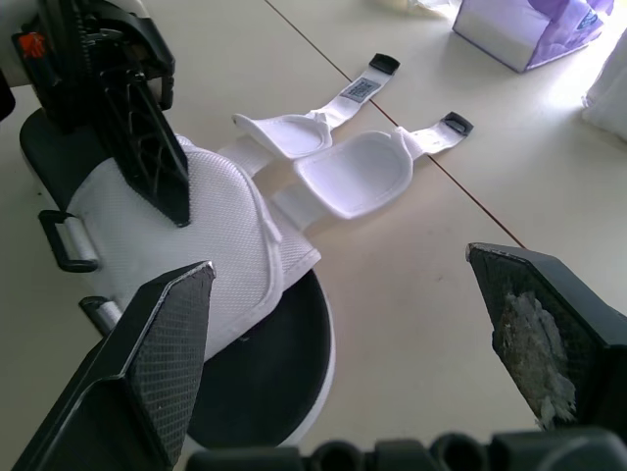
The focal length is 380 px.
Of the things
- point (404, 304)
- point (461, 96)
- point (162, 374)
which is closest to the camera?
point (162, 374)

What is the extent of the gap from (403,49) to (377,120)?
12.0cm

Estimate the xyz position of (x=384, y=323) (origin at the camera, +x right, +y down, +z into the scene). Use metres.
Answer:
(0.040, 0.049, 0.218)

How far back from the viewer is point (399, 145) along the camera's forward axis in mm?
273

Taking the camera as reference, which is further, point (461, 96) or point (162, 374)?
point (461, 96)

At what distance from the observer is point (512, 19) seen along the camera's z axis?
14.12 inches

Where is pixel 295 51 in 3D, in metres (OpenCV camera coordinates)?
(-0.018, -0.180, 0.370)

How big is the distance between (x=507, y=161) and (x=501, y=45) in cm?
15.3

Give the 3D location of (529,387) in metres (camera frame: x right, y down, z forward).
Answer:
(0.042, 0.029, 0.073)

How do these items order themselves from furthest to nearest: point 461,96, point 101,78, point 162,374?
point 461,96 > point 101,78 > point 162,374

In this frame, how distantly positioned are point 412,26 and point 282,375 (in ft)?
1.29

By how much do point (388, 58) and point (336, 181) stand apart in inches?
6.64

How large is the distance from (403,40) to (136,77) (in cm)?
31.3

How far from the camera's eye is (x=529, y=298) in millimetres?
73

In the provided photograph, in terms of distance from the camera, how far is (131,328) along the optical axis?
0.218 feet

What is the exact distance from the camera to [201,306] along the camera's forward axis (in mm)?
95

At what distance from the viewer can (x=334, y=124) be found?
308mm

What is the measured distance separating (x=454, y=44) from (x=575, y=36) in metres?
0.12

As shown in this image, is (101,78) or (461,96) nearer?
(101,78)

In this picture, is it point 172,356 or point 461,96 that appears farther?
point 461,96

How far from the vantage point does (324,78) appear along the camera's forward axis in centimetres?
34.6

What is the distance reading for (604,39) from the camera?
0.42 metres

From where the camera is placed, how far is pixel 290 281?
19.2 centimetres
